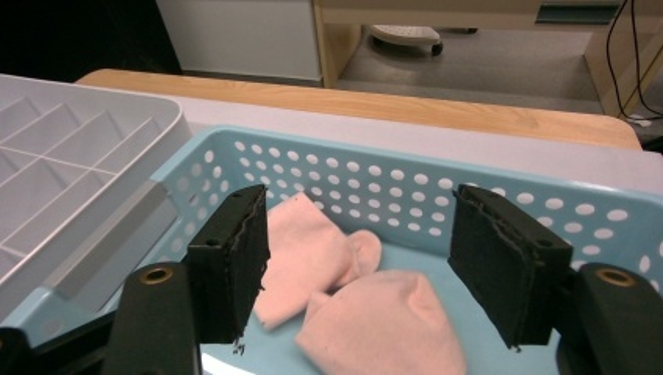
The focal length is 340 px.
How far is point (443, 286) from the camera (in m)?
0.23
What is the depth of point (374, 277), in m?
0.21
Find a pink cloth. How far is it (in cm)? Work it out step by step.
Position in the image: (376, 330)
Opposite edges: (304, 322), (447, 322)
Span in pixels = 447 − 304 = 143 px
Physical span ≈ 8.1 cm
Depth = focal length × physical span ÷ span in pixels = 340 × 8.1 ÷ 143 = 19.3 cm
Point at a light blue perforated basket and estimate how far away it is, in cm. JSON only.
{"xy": [379, 189], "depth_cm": 23.2}
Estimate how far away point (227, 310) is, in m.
0.07
